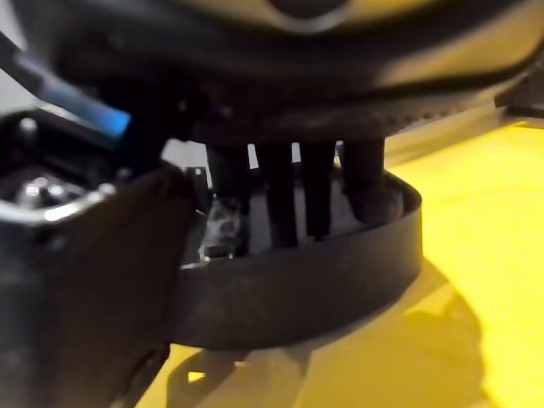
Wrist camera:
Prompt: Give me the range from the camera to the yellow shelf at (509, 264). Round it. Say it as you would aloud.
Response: twelve centimetres

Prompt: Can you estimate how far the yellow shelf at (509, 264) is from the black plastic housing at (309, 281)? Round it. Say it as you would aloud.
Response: nine centimetres

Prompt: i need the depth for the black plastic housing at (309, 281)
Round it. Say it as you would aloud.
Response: nine centimetres

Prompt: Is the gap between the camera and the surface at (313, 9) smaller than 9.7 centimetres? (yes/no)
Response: yes

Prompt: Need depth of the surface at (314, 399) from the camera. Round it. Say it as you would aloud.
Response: ten centimetres

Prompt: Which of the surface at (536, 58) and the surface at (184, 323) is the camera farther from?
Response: the surface at (184, 323)

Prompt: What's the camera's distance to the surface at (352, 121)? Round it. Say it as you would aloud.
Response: seven centimetres

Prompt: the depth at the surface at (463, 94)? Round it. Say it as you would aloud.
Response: six centimetres

